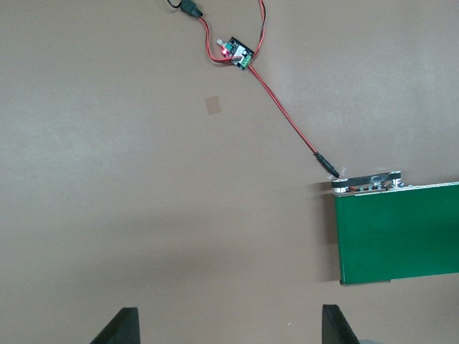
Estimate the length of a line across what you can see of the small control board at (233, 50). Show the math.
Real size ~ 6.5 cm
Opposite edges: (219, 39), (249, 62)
Size in the image = sqrt((249 - 219)**2 + (62 - 39)**2) = 38 px
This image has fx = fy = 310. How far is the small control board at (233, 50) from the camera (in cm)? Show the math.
Depth = focal length * real size / size in the image = 310 * 6.5 / 38 = 53.0 cm
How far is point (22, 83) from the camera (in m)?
0.558
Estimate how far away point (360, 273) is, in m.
0.512
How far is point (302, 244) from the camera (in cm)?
58.1
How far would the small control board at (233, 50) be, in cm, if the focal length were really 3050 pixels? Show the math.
Depth = focal length * real size / size in the image = 3050 * 6.5 / 38 = 521.7 cm
